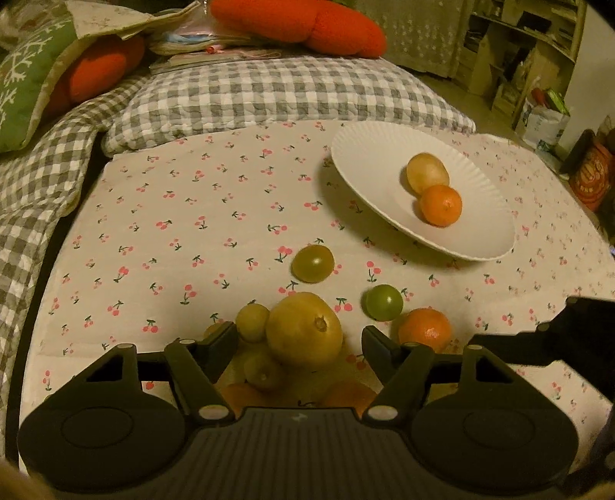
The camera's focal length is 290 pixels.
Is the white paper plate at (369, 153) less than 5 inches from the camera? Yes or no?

no

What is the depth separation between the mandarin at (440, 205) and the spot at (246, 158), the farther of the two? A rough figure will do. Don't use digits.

three inches

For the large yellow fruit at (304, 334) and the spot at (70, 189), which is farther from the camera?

the spot at (70, 189)

